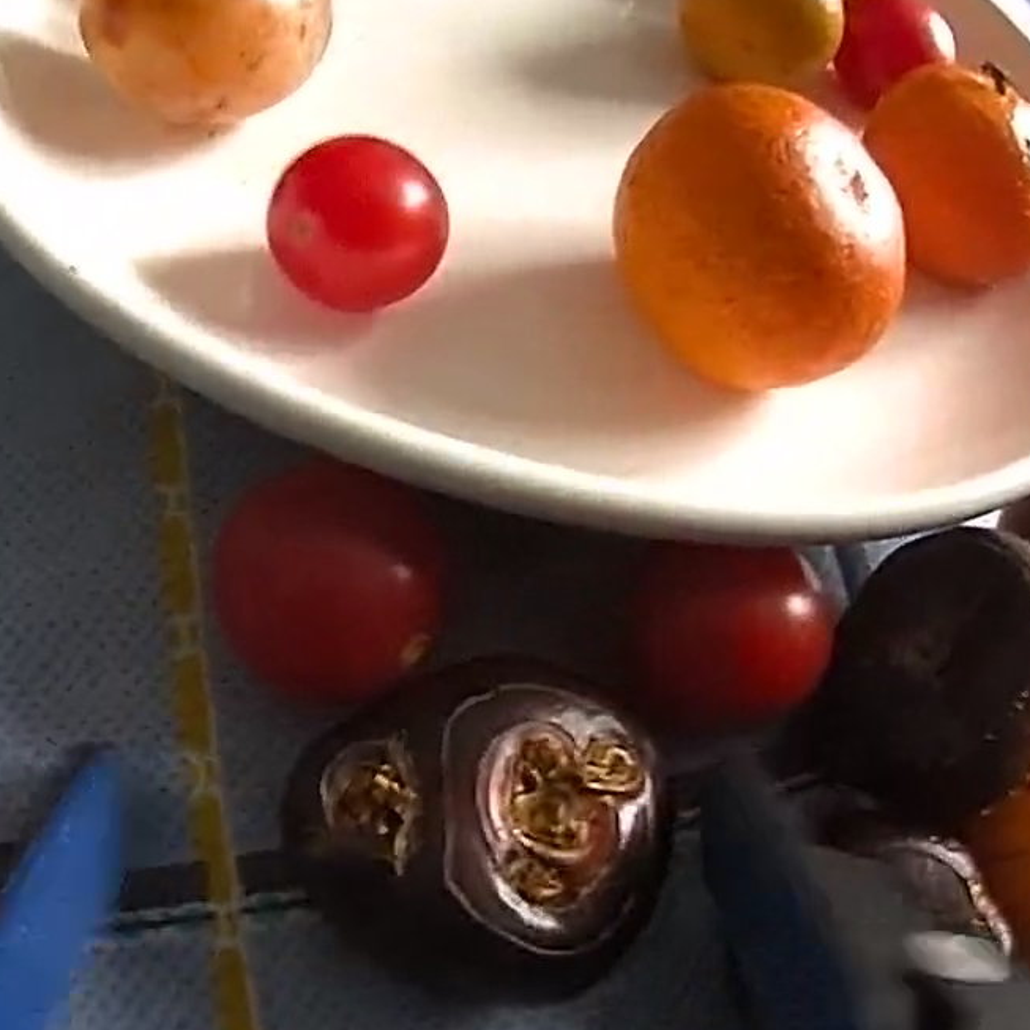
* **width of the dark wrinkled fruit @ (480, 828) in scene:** 43 millimeters.
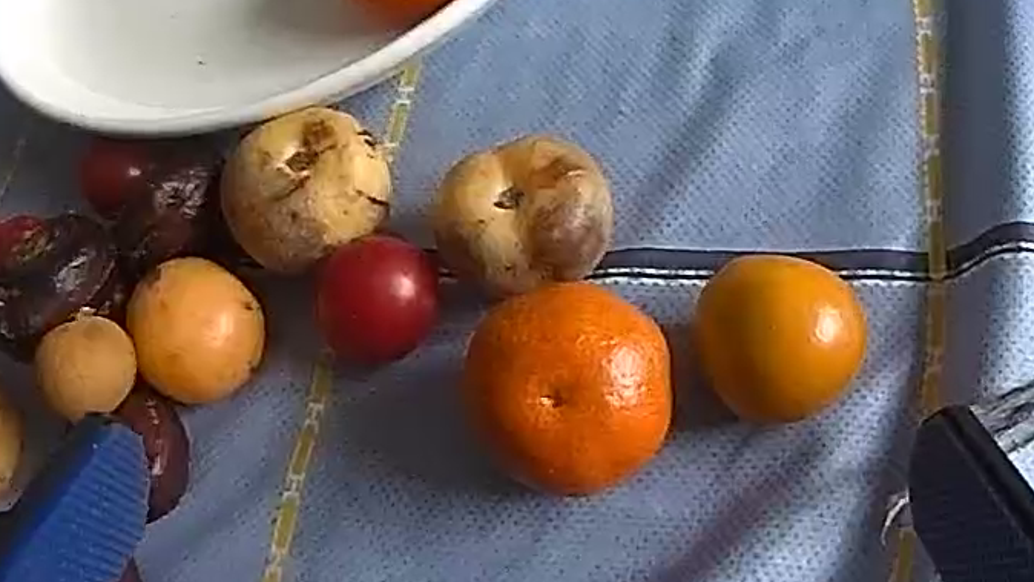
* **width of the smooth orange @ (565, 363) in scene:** 44 millimeters.
